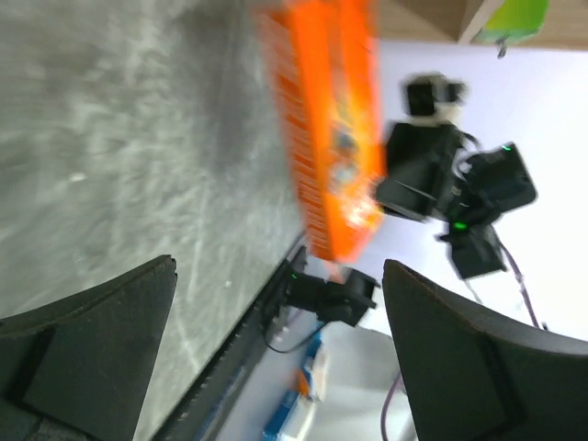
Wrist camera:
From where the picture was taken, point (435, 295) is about 10cm away.
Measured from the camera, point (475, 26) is 35cm away.
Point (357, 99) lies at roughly 26cm from the camera.
